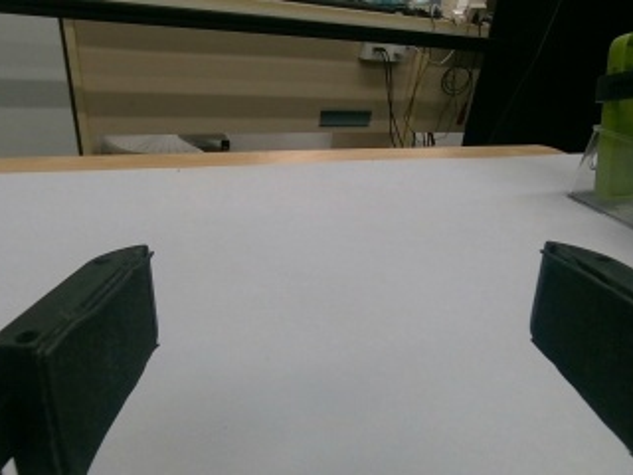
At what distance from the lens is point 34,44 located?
3.654 feet

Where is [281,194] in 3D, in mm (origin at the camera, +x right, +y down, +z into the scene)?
(-30, -37, 372)

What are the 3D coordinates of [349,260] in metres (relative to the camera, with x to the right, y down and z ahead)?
(0.022, 0.015, 0.291)

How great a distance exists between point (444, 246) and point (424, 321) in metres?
0.10

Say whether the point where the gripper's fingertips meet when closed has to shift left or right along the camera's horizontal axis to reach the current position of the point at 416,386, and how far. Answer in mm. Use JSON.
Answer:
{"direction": "right", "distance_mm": 41}

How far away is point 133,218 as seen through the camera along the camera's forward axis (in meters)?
0.30

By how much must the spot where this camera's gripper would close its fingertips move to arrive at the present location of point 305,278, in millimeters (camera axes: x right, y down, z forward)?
(-12, 18, 153)

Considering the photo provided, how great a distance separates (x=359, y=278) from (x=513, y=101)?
55.89 inches

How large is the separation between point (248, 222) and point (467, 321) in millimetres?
166

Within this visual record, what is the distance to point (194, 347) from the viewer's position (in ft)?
0.67

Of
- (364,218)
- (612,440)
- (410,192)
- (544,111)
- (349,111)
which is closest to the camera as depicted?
(612,440)

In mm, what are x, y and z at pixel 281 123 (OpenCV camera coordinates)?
(-125, -407, 1533)

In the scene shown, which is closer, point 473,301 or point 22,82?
point 473,301

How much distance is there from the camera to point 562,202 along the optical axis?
43.7 centimetres

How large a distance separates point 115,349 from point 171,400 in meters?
0.11

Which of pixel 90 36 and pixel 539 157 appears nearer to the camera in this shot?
pixel 539 157

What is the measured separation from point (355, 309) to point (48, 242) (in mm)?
196

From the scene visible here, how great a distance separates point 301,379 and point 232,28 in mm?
1028

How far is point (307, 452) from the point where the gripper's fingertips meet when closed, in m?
0.09

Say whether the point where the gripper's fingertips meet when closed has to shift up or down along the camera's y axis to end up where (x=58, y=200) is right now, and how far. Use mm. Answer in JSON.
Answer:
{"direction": "up", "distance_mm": 35}

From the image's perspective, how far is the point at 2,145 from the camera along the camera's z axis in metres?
1.19

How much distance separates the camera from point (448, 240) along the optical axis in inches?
13.12

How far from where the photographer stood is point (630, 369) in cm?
7.2

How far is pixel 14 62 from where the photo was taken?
111.2 cm

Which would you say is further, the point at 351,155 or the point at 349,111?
the point at 349,111

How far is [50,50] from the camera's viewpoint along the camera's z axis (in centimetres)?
113.4

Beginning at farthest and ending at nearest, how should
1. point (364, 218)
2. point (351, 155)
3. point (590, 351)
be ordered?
point (351, 155), point (364, 218), point (590, 351)
